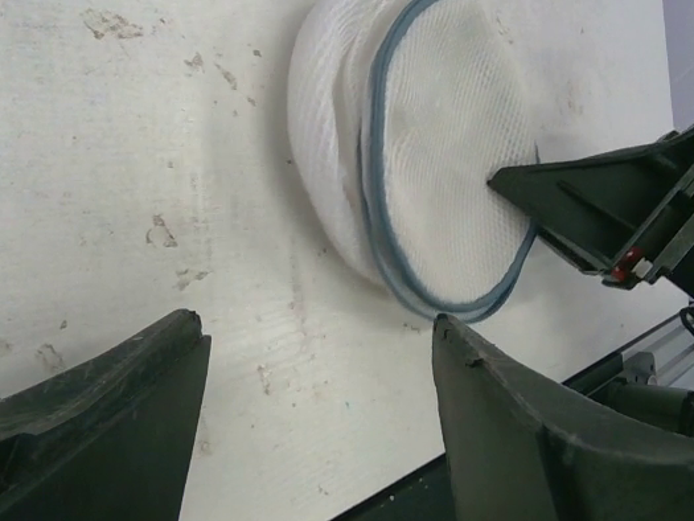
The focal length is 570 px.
I'm wondering how far point [454, 142] is from point [471, 5]. (in mm) 69 mm
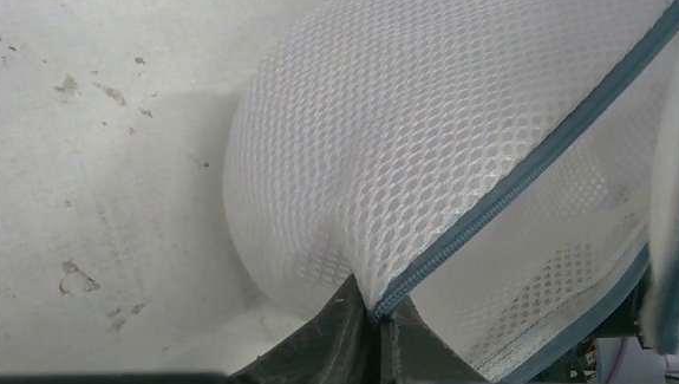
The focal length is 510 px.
I'm wondering how far point [85, 34] is from point [33, 278]. (in mm) 97 mm
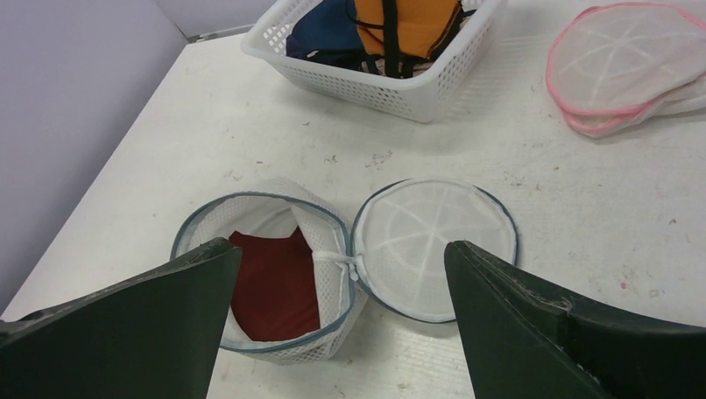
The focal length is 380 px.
I'm wondering how far point [624, 258] is from point [417, 132]. (in mm) 261 mm
